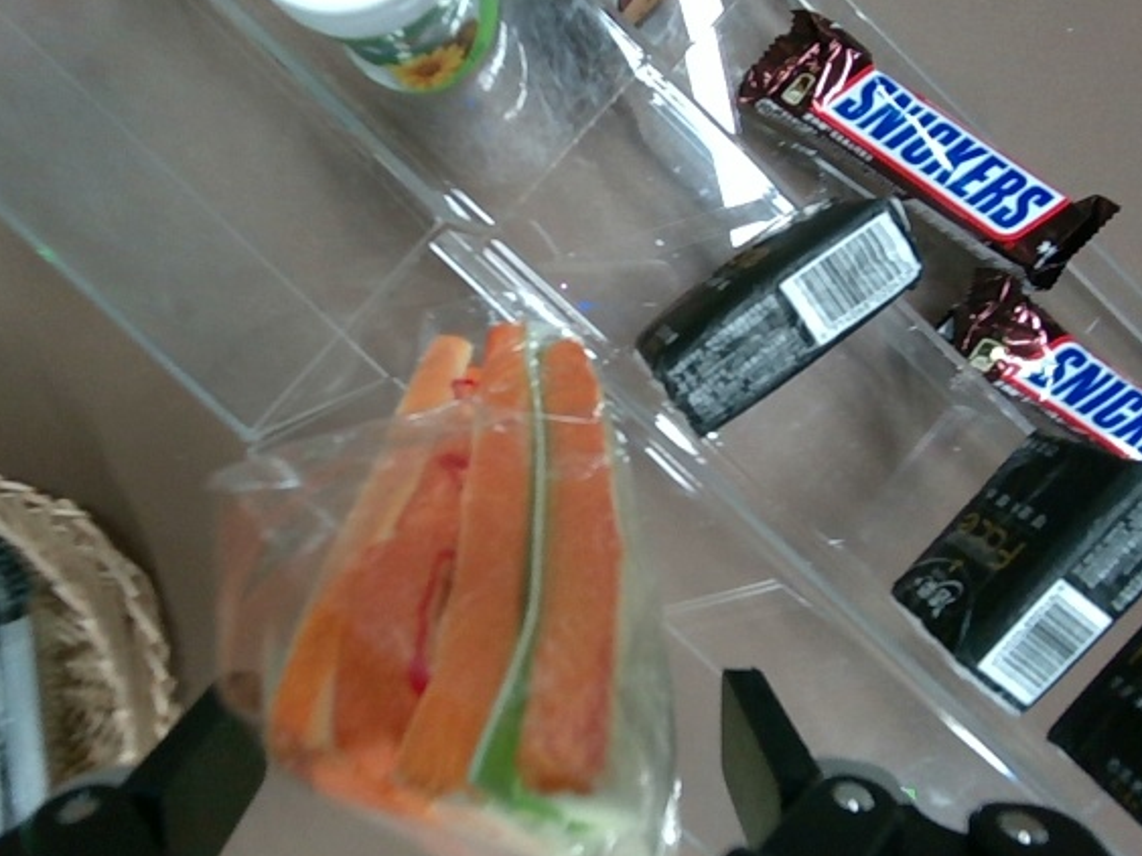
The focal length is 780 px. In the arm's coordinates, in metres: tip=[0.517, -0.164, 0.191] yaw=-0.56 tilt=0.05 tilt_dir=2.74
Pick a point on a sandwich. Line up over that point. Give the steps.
Sandwich: pixel (471, 603)
Going straight down, the gripper lands at: (499, 677)
Offset right in the image ~ 0.001 m
Offset up in the image ~ 0.029 m
Image right, in the arm's axes = (cos(yaw), sin(yaw)) = (cos(-0.56), sin(-0.56)) = (0.847, -0.531)
Image up, in the arm's axes = (-sin(yaw), cos(yaw)) = (0.531, 0.847)
Move = offset right * image right + offset up * image up = 0.001 * (0.847, -0.531) + 0.029 * (0.531, 0.847) = (0.016, 0.024) m
Target = tip + move = (0.517, -0.164) + (0.016, 0.024) = (0.533, -0.140) m
Length of the move = sqrt(0.016**2 + 0.024**2) = 0.029 m
Lined up to begin with (within 0.02 m)? 0.029 >= 0.02, so no
